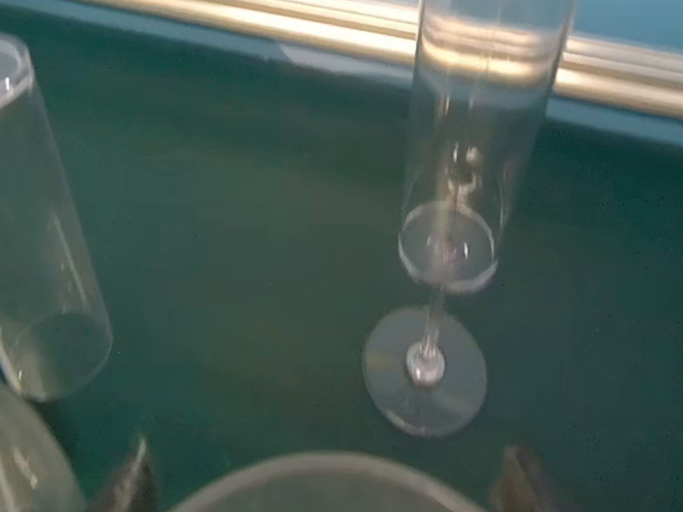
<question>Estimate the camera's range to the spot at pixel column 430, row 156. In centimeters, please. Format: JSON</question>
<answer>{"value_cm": 21.6}</answer>
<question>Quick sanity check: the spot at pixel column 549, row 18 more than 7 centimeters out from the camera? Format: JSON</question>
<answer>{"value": true}</answer>
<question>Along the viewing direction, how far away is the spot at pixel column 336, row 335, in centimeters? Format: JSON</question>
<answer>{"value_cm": 36.4}</answer>
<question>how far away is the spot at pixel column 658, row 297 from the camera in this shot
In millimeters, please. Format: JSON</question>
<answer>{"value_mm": 388}</answer>
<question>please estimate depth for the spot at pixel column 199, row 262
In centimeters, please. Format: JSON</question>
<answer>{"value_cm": 38.6}</answer>
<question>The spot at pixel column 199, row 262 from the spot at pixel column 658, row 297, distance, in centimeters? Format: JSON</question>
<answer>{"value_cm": 29.0}</answer>
